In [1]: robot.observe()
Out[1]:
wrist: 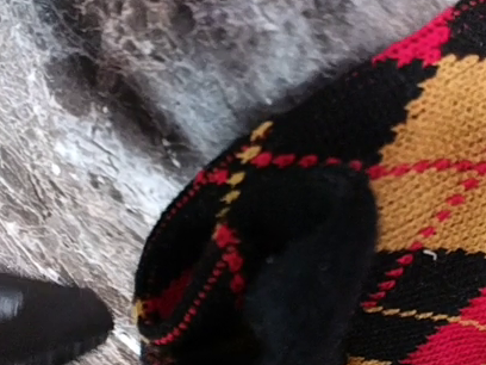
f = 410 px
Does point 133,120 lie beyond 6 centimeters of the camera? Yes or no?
Yes
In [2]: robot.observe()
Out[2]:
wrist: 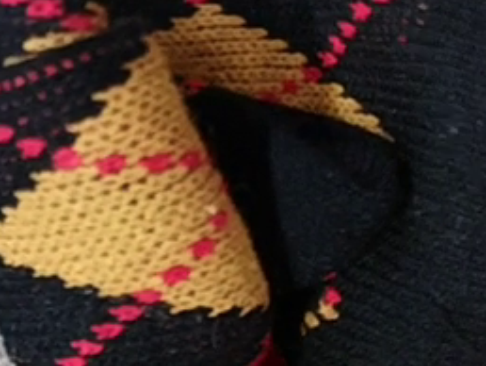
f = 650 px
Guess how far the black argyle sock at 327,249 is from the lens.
Approx. 7.8 centimeters
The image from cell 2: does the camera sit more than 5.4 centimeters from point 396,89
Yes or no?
Yes
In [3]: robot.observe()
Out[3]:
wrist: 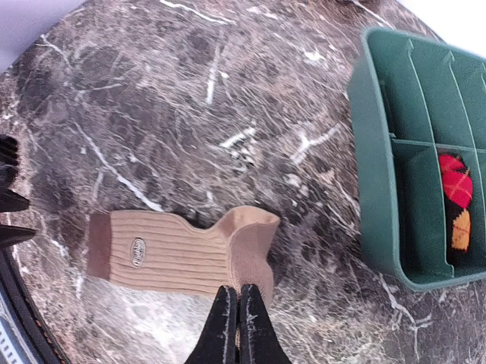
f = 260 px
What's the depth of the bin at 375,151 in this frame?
Approx. 19.0 centimeters
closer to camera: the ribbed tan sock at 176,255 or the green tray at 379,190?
The green tray
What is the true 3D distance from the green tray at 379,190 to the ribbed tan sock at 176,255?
Approx. 18.9 centimeters
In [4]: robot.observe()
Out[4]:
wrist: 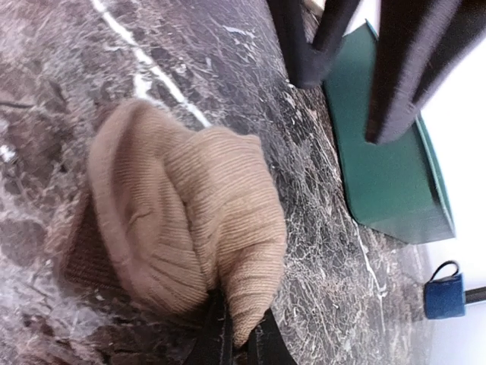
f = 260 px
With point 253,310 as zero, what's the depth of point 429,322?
Approx. 32.9 centimeters
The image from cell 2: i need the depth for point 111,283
Approx. 6.6 centimeters
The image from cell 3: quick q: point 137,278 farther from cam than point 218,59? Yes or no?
No
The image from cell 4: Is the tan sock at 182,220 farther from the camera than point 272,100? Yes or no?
No
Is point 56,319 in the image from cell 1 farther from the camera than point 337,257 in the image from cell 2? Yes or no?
No
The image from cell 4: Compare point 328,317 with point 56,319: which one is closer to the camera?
Point 56,319
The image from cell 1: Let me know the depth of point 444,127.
Approx. 6.0 centimeters
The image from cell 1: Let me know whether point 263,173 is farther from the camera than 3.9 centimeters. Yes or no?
Yes
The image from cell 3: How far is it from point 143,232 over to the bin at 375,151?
Approx. 22.6 centimeters
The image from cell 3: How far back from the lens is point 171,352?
Approx. 21.5 centimeters
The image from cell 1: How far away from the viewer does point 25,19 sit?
Approx. 8.5 centimeters
